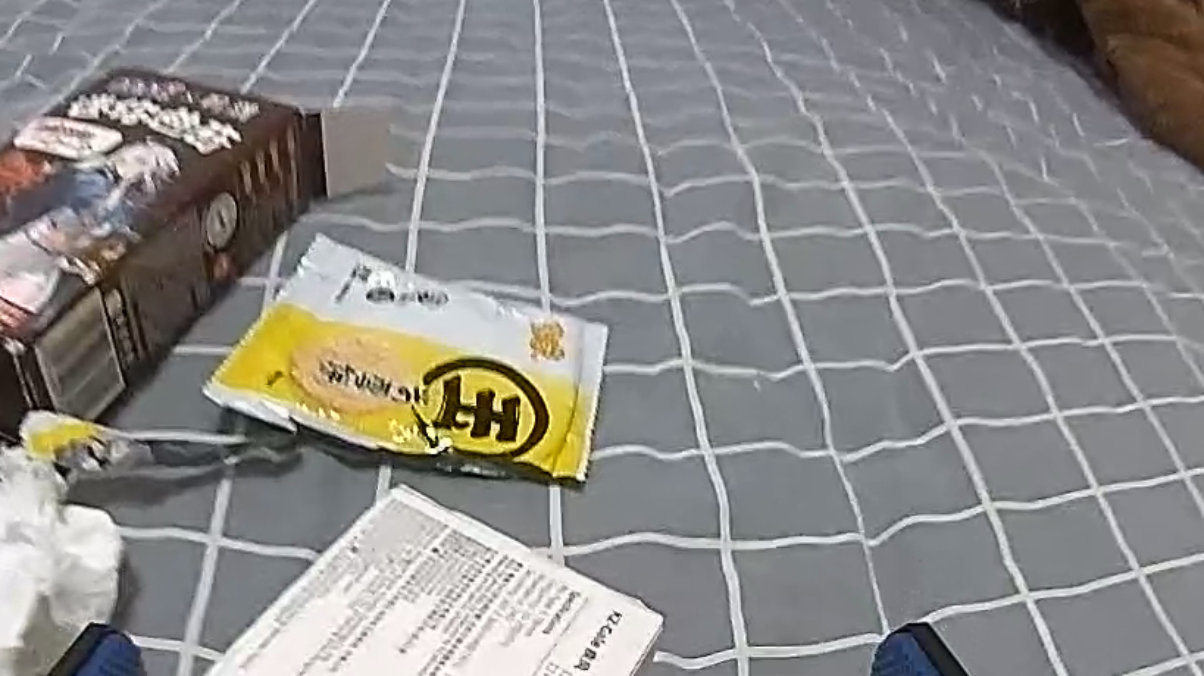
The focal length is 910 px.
1. If the photo is revealed on screen with an upward wipe, which of the yellow snack packet seen at x=415, y=388 or the crumpled tissue shows up first?
(A) the yellow snack packet
(B) the crumpled tissue
B
2. If the goal is to get the yellow snack packet seen at x=415, y=388 nearer the photo's vertical midline, should I tap its right or left side?
(A) left
(B) right
A
3. If you edit the photo so the yellow snack packet seen at x=415, y=388 and the crumpled tissue trade places, would the crumpled tissue then be on the right or left of the yellow snack packet seen at x=415, y=388?
(A) right
(B) left
A
4. Suppose a toy car drives from the crumpled tissue straight to the photo's right side. Does it have to cross the middle of the photo?
(A) no
(B) yes
B
5. With image rows numbered from the top starting at zero, is the row number of the yellow snack packet seen at x=415, y=388 smaller than that of the crumpled tissue?
(A) yes
(B) no
A
6. Subtracting the camera distance of the yellow snack packet seen at x=415, y=388 from that of the crumpled tissue, is the result negative or positive?
(A) negative
(B) positive
A
